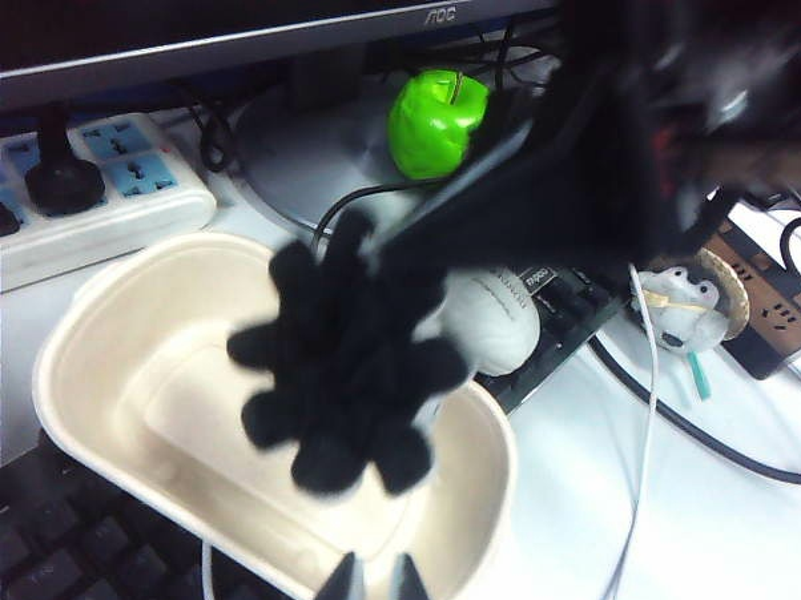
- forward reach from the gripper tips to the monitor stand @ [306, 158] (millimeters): 389
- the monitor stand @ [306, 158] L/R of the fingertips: left
